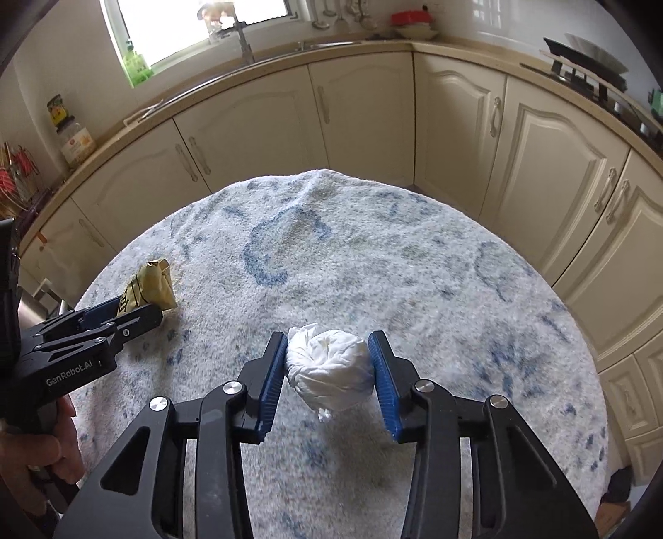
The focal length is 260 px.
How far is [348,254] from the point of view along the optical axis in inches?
6.93

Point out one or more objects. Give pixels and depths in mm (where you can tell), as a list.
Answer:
- white crumpled tissue ball [329,366]: 90 mm
- jar [72,138]
- wrapper [151,284]: 145 mm

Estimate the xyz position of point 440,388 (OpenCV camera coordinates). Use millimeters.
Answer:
(38, 39, 73)

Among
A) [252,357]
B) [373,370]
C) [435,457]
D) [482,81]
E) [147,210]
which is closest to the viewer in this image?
[435,457]

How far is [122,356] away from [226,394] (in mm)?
168

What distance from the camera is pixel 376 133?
849 mm

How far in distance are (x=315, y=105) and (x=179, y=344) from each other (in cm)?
78.5

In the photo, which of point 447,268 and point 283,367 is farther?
point 447,268

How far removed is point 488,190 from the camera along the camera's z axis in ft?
2.39

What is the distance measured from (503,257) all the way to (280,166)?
0.78m

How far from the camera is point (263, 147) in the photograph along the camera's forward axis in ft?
2.37

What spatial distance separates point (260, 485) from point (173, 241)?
0.746ft

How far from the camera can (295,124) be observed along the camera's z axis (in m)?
0.71

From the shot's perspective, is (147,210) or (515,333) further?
(147,210)

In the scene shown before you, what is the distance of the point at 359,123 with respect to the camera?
2.607ft

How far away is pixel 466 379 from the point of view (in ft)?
0.37

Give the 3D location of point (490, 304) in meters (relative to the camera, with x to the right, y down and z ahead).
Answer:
(0.101, 0.020, 0.133)

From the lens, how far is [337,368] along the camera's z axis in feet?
0.29
